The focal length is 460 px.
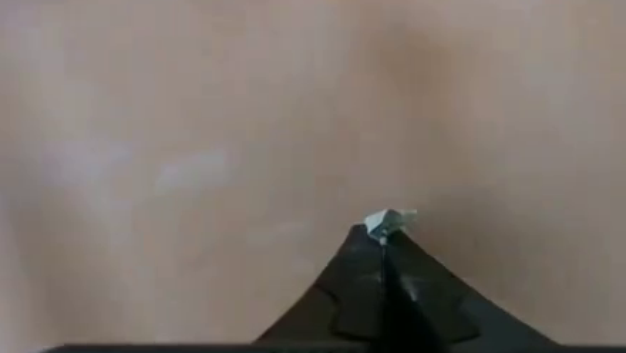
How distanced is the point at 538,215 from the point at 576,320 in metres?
0.03

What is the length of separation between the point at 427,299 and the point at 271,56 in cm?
7.4

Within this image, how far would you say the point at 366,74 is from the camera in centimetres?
11.5

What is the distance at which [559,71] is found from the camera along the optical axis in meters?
0.11

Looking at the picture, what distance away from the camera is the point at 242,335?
0.383 feet

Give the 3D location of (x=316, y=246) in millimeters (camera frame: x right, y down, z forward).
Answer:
(1, 18, 115)

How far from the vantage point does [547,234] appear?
0.11 metres

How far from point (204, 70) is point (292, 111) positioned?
0.99 inches

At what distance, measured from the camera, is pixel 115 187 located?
4.77 inches

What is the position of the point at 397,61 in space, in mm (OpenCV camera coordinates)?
(21, -29, 115)

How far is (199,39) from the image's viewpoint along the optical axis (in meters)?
0.12

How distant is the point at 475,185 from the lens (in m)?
0.11

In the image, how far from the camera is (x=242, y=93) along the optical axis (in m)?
0.12

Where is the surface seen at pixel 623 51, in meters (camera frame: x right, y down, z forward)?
(0.077, -0.031, 0.109)

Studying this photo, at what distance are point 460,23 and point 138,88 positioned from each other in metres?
0.08

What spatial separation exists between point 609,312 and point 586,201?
0.03 meters

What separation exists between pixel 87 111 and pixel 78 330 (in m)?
0.06

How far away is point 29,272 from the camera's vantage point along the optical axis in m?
0.12
